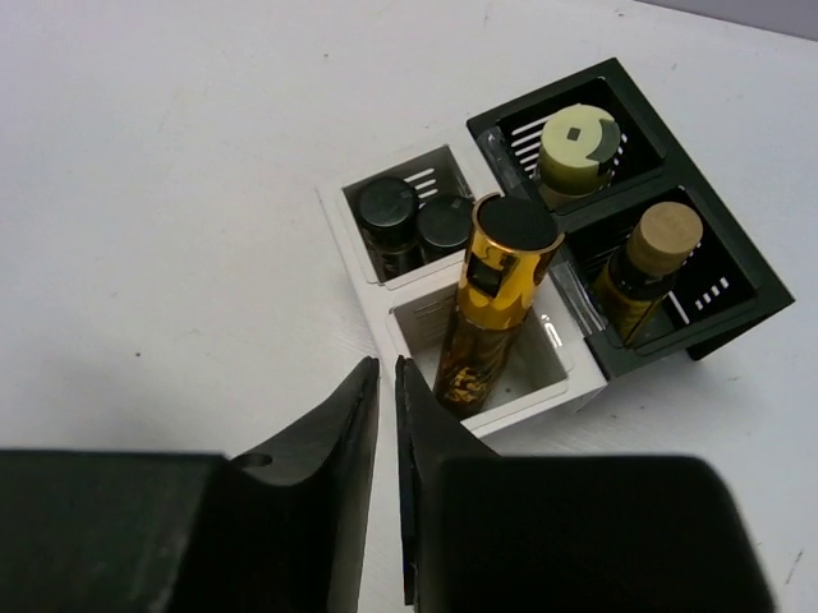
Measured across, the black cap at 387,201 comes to thirty-eight millimetres.
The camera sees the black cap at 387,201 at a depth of three hundred fourteen millimetres.
